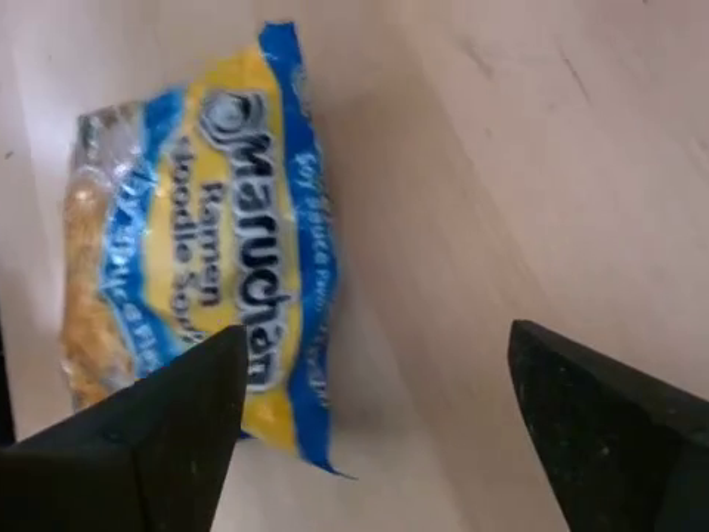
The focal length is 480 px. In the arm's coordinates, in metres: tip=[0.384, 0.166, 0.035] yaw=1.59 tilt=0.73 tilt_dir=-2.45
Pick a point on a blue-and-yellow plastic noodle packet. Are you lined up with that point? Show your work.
Blue-and-yellow plastic noodle packet: at (203, 253)
Spot straight below the gripper: (432, 351)
Gap right in the image ≈ -0.050 m
Gap up in the image ≈ 0.026 m
Image right, in the arm's axes = (cos(yaw), sin(yaw)) = (cos(1.59), sin(1.59)) = (-0.019, 1.000)
Image up, in the arm's axes = (-sin(yaw), cos(yaw)) = (-1.000, -0.019)
Move = gap right · image right + gap up · image up = -0.050 · (-0.019, 1.000) + 0.026 · (-1.000, -0.019) = (-0.025, -0.050) m
New position = tip + move = (0.384, 0.166) + (-0.025, -0.050) = (0.359, 0.116) m
Distance to move = √((-0.025)² + (-0.050)²) = 0.056 m
Lined up (within 0.02 m)? 0.056 ≥ 0.02, so no
